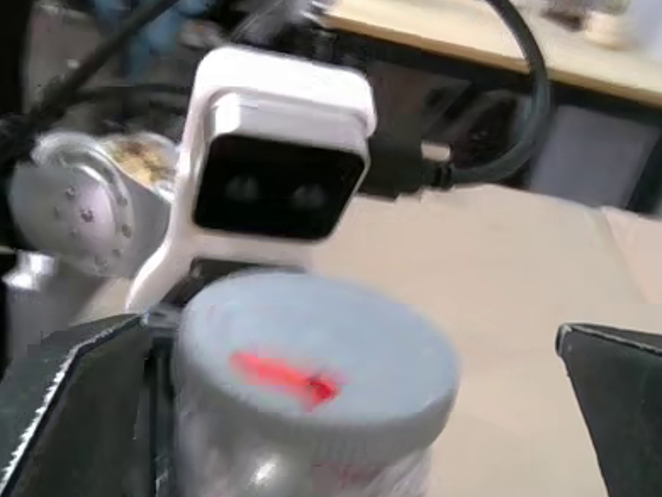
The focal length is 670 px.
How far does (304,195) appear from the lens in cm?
17.1

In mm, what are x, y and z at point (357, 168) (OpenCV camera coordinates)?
(6, -20, 167)

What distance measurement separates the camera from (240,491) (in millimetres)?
96

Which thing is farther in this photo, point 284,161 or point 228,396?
point 284,161

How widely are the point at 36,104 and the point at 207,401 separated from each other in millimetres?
233

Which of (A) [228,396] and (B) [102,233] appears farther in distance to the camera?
(B) [102,233]

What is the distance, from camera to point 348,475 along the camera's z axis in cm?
9.5

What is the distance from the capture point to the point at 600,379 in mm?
92

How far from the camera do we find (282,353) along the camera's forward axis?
0.335ft

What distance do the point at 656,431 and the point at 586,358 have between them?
0.018 meters

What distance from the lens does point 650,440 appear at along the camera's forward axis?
8.0 centimetres

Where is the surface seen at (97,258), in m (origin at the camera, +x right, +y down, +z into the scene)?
(-0.100, 0.004, 0.283)

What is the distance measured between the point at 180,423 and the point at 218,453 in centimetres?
1.1

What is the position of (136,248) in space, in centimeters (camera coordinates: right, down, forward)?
(-8.0, 0.0, 27.4)

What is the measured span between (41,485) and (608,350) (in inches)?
2.81

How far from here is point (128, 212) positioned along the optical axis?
26.9 cm

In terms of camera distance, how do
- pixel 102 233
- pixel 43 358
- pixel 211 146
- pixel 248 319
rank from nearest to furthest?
pixel 43 358 < pixel 248 319 < pixel 211 146 < pixel 102 233

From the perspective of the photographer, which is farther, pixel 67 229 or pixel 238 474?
pixel 67 229

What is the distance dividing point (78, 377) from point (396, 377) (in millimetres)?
49

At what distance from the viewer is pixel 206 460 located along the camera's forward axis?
0.099 meters

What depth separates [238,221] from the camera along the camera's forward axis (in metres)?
0.176

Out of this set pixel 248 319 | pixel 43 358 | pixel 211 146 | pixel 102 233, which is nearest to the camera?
pixel 43 358
